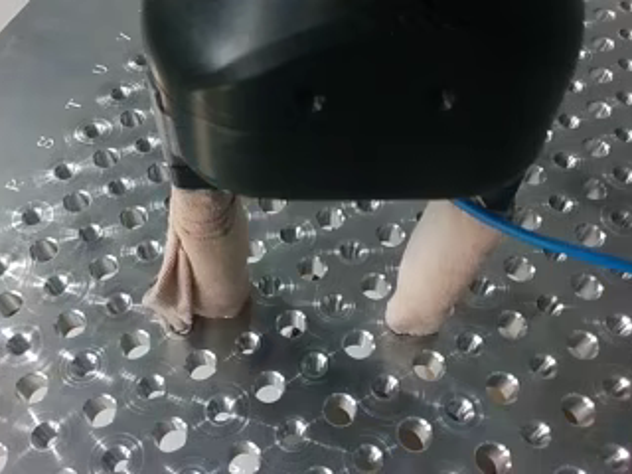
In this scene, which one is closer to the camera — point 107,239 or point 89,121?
point 107,239

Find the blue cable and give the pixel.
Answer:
[581, 253]

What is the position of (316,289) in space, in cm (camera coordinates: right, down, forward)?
(0.0, 1.6, 18.0)

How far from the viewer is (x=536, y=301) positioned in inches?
7.15

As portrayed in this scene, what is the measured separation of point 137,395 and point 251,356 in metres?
0.033

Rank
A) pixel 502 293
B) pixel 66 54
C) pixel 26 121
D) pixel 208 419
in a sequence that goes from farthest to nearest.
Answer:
1. pixel 66 54
2. pixel 26 121
3. pixel 502 293
4. pixel 208 419

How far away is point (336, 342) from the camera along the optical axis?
17.1cm

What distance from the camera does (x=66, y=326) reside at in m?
0.170

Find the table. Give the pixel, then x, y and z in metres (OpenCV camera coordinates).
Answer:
(166, 415), at (-0.040, 0.047, 0.157)

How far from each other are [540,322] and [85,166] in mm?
155

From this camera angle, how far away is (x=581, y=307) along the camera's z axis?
0.594 feet

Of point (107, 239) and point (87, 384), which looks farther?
point (107, 239)

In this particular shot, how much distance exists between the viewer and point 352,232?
19.3 cm

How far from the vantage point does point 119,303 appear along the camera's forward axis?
175 mm

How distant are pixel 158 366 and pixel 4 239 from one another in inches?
2.67

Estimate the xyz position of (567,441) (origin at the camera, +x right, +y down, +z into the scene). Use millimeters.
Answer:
(65, 53, 158)

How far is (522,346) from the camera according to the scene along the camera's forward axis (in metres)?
0.173

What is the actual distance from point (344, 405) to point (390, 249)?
0.175 ft

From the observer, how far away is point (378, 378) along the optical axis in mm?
165
